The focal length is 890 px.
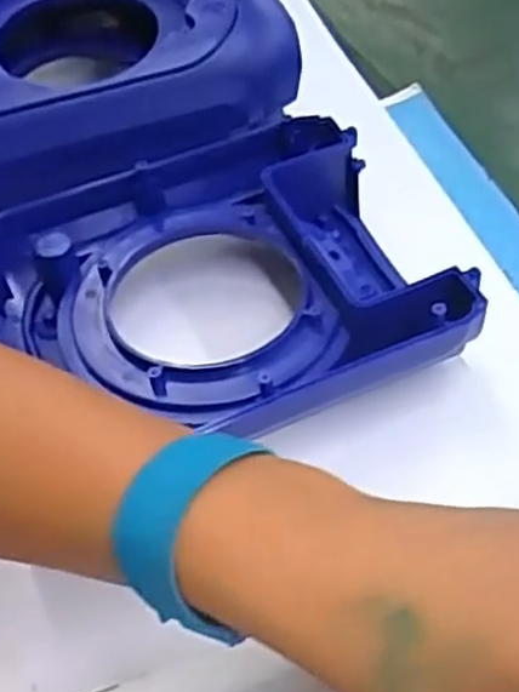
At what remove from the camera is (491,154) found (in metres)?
0.584

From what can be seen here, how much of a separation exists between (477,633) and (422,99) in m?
0.446

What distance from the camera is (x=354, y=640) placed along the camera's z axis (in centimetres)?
22.2

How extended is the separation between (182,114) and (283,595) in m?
0.331

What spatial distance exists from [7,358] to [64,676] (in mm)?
142

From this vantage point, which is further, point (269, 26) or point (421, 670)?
point (269, 26)

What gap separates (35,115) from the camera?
47.8 cm

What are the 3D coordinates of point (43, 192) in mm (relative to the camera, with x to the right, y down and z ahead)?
(-111, -79, 473)

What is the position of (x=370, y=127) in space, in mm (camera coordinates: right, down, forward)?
(77, -149, 613)

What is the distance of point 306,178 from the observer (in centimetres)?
48.7

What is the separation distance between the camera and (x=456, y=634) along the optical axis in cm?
21.3

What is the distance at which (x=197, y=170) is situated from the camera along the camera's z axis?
495mm

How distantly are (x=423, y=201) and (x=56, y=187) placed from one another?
294 mm

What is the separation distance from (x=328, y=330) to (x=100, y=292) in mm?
119

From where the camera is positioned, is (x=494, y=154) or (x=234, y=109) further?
(x=494, y=154)

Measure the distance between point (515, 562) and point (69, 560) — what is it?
0.141 m

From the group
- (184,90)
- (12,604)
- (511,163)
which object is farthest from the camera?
(511,163)

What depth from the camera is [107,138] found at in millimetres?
487

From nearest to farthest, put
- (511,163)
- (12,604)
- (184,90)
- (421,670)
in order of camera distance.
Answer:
(421,670) < (12,604) < (184,90) < (511,163)

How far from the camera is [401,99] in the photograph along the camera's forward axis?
593 millimetres

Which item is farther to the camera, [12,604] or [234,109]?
[234,109]

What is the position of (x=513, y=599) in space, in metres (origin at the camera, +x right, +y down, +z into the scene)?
(0.063, 0.063, 0.215)

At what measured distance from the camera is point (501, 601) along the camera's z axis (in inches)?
8.47
